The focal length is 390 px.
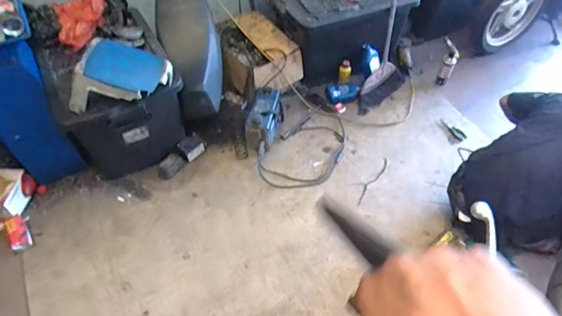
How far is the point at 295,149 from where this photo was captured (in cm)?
197.0

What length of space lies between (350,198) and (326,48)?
801 mm

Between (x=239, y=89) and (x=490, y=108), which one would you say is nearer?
(x=239, y=89)

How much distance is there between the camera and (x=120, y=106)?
155.7cm

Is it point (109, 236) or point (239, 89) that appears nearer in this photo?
point (109, 236)

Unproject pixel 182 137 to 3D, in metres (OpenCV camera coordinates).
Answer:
(-0.482, -0.099, 1.921)

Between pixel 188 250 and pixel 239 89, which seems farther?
pixel 239 89

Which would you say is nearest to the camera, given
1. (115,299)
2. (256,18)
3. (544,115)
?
(544,115)

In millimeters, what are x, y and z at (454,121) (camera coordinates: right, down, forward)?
(931, -196, 2112)

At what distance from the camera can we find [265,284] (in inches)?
62.14

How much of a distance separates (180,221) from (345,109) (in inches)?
40.78

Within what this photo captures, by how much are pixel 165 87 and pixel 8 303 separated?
1097mm

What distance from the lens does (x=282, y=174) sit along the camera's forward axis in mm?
1903

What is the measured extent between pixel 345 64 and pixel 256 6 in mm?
585

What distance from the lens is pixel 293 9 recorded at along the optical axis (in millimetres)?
1887

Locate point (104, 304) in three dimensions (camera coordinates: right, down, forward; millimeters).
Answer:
(-701, 584, 1568)

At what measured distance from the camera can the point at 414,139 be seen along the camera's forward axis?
6.668ft

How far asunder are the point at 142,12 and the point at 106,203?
2.992 feet

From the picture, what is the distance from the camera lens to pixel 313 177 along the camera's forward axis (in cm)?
188.9

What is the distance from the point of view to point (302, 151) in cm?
196.9

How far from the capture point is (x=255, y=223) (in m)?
1.719

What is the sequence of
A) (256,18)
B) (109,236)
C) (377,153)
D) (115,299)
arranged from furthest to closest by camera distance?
(256,18)
(377,153)
(109,236)
(115,299)

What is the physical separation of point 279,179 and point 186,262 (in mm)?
560
